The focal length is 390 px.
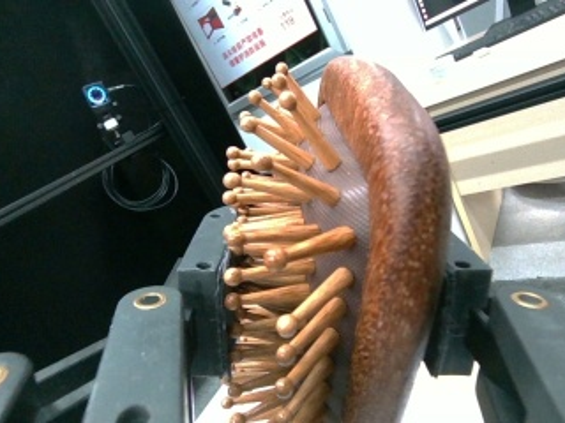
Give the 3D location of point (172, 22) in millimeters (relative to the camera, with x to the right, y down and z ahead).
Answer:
(-370, -637, 1281)

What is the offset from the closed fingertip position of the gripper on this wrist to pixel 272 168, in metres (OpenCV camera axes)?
(-0.011, -0.016, -0.026)

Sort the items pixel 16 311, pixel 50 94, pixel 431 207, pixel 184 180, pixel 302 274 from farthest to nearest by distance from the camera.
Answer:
pixel 184 180 > pixel 50 94 > pixel 16 311 > pixel 302 274 > pixel 431 207

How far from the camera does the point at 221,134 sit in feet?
4.655

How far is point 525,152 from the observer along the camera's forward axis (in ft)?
3.858

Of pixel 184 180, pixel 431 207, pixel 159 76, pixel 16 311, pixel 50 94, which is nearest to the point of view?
pixel 431 207

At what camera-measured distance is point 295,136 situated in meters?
0.094

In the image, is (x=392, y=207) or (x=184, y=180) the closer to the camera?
(x=392, y=207)

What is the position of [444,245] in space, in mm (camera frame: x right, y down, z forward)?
(27, 6, 64)

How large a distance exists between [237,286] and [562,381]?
2.33 inches

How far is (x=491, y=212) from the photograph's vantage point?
1579 mm

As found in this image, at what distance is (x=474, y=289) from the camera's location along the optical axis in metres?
0.079

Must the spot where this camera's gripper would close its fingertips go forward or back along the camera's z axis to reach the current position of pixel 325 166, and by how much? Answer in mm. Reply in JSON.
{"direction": "back", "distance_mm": 26}

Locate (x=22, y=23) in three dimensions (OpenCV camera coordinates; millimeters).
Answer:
(-795, -575, 1163)

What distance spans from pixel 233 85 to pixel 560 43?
41.69 inches

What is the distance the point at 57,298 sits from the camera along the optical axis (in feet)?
3.871

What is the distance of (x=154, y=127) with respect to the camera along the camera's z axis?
1413 mm

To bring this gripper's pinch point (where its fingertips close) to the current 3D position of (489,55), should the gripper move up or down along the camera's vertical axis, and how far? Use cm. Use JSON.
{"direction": "up", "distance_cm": 47.3}

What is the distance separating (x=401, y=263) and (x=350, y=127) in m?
0.032

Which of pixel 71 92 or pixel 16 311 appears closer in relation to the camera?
pixel 16 311

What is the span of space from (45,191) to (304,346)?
4.131 feet

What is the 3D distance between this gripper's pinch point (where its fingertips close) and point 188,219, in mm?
1455

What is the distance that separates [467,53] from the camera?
3.910 ft

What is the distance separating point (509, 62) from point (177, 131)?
1071 millimetres

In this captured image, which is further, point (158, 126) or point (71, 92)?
point (158, 126)

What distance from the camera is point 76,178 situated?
1185 millimetres

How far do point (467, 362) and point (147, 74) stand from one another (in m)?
1.417
